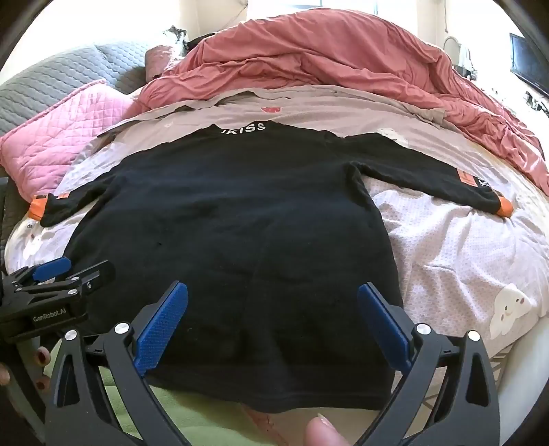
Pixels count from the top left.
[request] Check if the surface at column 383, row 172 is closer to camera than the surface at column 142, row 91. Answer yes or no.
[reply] Yes.
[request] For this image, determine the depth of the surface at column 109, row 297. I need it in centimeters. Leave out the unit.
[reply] 16.3
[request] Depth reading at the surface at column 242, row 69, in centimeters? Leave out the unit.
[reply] 57.6
